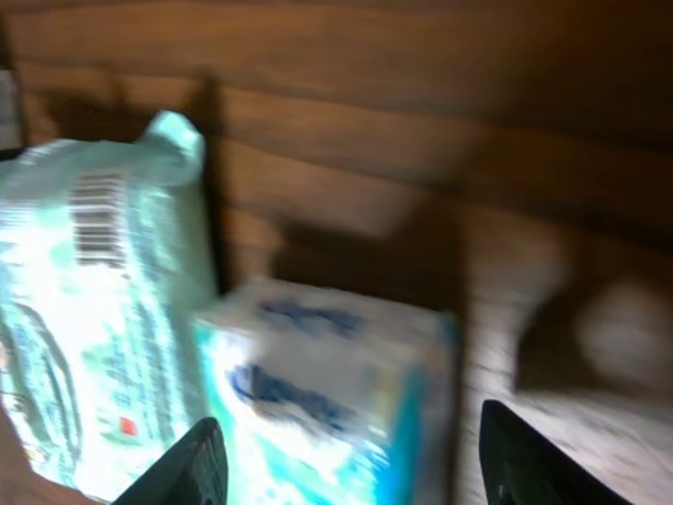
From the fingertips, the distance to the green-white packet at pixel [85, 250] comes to 75 mm.
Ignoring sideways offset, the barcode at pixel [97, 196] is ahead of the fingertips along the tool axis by 38 mm.
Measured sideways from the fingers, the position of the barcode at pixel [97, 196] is 56 mm to the left.
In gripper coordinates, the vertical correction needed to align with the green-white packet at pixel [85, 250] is 27 mm up.
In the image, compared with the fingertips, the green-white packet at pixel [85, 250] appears higher.
